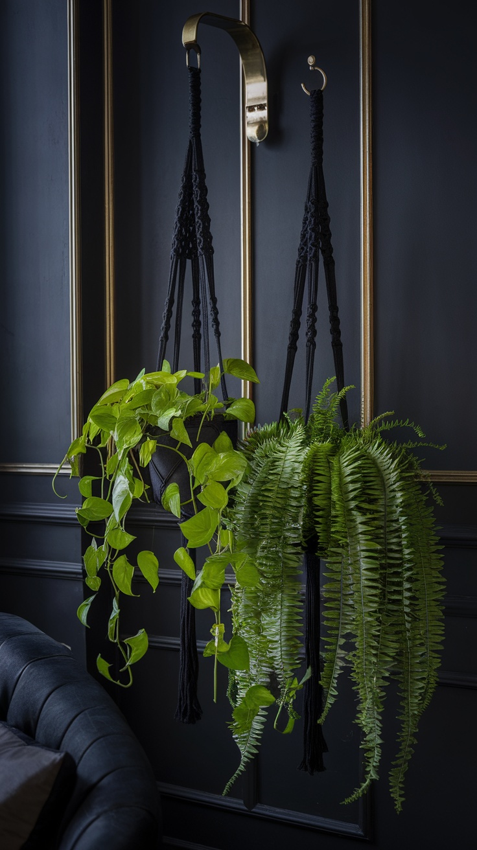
The true length of the black hanging planter seen at (205, 311), not its pixel size, is 1.1 meters.
The longest visible dimension of the second black macrame plant hanger seen at (306, 270) is 1.2 meters.
A ruler laid along the macrame fringe tassel seen at (314, 681) would read about 0.3 meters.
